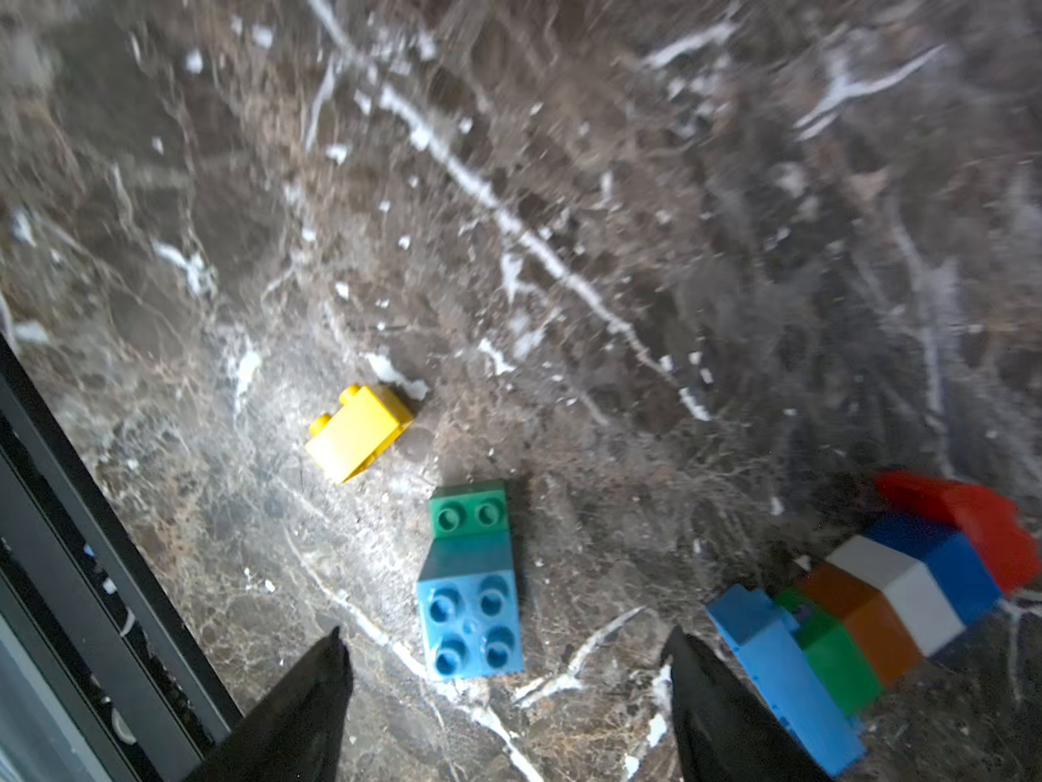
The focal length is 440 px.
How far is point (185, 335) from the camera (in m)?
0.192
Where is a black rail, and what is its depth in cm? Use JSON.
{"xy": [41, 473], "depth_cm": 19.4}
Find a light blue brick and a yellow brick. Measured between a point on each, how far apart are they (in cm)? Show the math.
Light blue brick: at (473, 627), depth ≈ 14.2 cm
Yellow brick: at (357, 431), depth ≈ 16.5 cm
Gap in the image plane ≈ 7.3 cm
Depth gap = 16.5 − 14.2 = 2.3 cm
Total distance = √(gap in the image plane² + depth gap²) = √(7.3² + 2.3²) = 7.7 cm
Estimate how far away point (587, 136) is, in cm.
19.2
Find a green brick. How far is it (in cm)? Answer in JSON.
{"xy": [471, 517], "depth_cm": 17.8}
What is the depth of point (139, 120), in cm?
18.8
